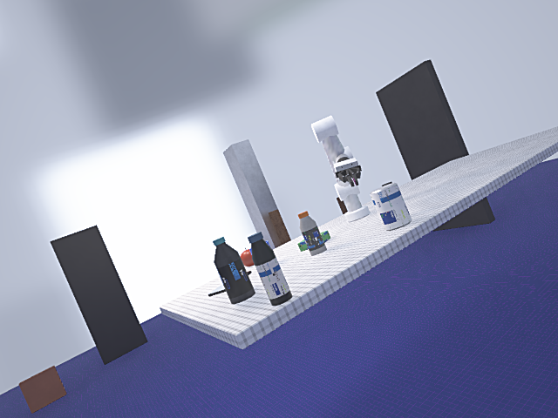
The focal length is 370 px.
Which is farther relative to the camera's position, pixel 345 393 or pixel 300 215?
pixel 345 393

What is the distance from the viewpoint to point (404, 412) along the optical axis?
4.212ft

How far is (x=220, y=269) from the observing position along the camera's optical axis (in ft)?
2.881

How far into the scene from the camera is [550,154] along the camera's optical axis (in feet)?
4.033

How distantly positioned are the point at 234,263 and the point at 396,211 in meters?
0.426

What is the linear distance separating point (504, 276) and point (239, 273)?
1.705 metres

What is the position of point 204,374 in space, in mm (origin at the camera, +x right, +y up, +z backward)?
(-473, -1047, -2371)

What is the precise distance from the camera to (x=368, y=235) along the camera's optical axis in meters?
1.026

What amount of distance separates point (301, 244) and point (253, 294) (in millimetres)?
363

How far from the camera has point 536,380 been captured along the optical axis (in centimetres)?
117.8

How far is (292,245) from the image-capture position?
1458mm

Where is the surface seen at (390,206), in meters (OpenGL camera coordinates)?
(0.282, 0.006, -0.948)

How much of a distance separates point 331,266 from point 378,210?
8.70 inches

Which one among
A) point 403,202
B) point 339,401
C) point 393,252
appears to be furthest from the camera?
point 339,401

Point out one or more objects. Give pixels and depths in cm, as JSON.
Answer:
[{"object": "bottle", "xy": [269, 270], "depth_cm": 71.8}, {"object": "can", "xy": [391, 206], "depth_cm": 94.7}]

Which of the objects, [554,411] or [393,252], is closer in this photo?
[393,252]

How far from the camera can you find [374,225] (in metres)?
1.146

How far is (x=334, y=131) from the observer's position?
130.2 cm
